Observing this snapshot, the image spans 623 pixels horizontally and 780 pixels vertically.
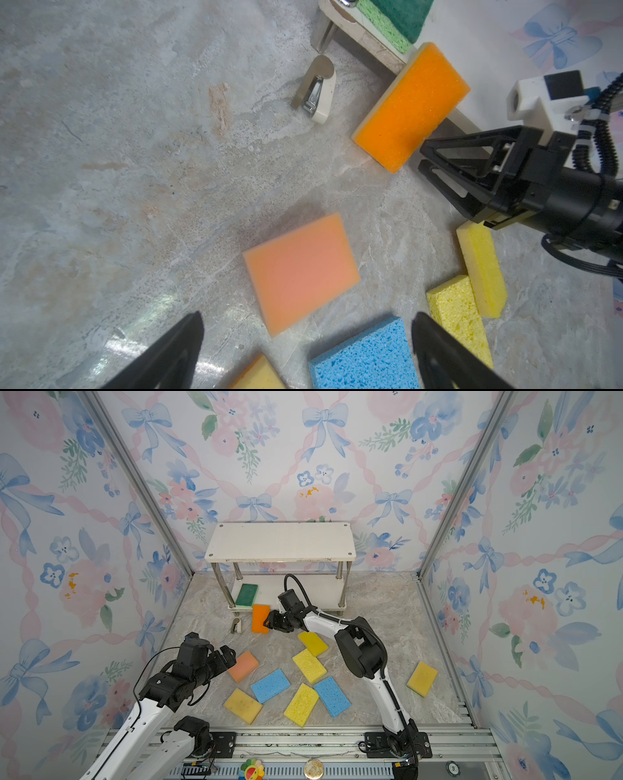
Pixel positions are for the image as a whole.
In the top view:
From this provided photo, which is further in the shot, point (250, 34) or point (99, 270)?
point (250, 34)

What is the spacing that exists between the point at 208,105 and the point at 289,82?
98 millimetres

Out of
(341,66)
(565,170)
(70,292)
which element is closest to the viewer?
(70,292)

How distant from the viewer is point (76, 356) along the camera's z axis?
0.518 ft

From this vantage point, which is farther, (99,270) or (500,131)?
(500,131)

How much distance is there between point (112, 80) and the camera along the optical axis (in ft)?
0.62

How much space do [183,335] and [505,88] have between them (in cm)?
45.5

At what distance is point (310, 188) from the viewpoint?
9.76 inches

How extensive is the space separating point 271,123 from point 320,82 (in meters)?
0.07

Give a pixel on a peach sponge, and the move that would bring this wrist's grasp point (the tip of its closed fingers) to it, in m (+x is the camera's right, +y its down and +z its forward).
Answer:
[300, 272], offset (-0.004, 0.011, 0.105)

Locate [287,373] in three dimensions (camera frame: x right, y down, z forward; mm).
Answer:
(-17, 158, 212)

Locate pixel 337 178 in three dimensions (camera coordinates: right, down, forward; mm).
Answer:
(37, -24, 264)

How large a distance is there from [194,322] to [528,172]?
0.25 metres

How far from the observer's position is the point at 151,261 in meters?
0.18

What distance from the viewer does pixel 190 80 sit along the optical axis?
215 millimetres

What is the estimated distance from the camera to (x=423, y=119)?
250mm

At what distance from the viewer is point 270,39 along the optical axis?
25.5 cm

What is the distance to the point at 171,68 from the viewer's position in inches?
8.25

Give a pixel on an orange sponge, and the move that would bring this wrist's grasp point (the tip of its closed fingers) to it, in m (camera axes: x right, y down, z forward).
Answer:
(410, 104), offset (0.116, -0.150, 0.149)
